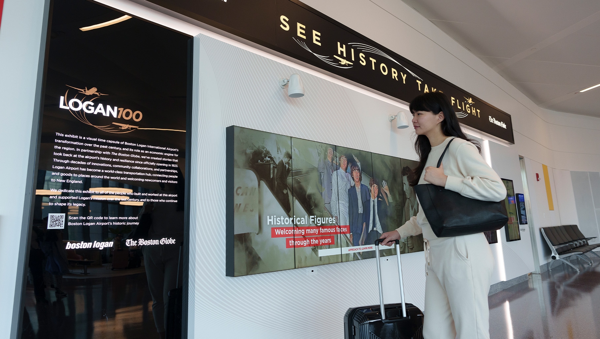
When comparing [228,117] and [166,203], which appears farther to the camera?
[228,117]

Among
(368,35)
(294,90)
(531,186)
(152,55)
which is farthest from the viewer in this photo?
(531,186)

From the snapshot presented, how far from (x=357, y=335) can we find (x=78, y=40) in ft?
7.21

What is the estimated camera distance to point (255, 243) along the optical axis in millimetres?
2350

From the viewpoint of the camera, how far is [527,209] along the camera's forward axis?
7570 millimetres

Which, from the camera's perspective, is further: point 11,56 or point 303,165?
point 303,165

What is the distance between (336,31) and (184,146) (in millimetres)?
2102

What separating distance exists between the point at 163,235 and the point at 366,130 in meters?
2.33

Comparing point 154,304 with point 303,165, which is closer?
point 154,304

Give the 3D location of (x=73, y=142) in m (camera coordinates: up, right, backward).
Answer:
(0.14, -1.15, -1.74)

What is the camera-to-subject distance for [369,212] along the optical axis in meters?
3.31

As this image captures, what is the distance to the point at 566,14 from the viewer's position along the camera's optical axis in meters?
5.66

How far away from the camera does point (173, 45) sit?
2264mm

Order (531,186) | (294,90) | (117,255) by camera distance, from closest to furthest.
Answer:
1. (117,255)
2. (294,90)
3. (531,186)

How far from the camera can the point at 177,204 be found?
82.4 inches

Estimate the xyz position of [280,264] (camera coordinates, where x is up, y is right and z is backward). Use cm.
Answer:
(-69, -14, -247)

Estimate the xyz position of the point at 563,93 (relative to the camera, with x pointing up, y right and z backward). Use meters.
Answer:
(2.03, 7.03, -9.19)

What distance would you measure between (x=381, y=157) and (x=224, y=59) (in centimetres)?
194

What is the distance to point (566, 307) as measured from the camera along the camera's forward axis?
443cm

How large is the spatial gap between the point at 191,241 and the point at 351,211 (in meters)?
1.52

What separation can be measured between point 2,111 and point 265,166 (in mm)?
1483

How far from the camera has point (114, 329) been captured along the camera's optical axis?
178 centimetres

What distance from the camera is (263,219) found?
2416 millimetres
